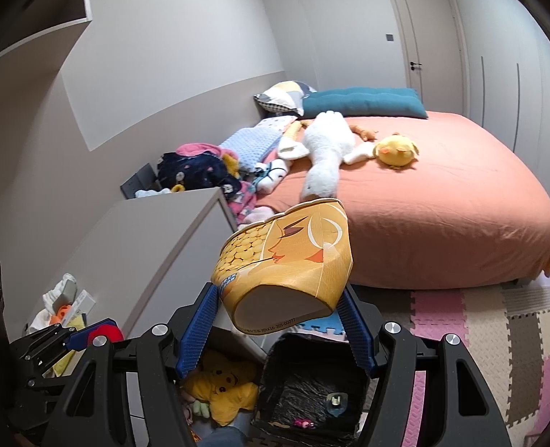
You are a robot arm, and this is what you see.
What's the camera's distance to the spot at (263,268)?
approximately 4.1 inches
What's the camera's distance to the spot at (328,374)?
approximately 27.5 inches
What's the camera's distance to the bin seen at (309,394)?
approximately 25.7 inches
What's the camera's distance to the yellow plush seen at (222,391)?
approximately 26.2 inches
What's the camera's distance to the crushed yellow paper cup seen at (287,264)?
approximately 4.1 inches
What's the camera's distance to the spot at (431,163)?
approximately 33.7 inches
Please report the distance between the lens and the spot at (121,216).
approximately 21.3 inches
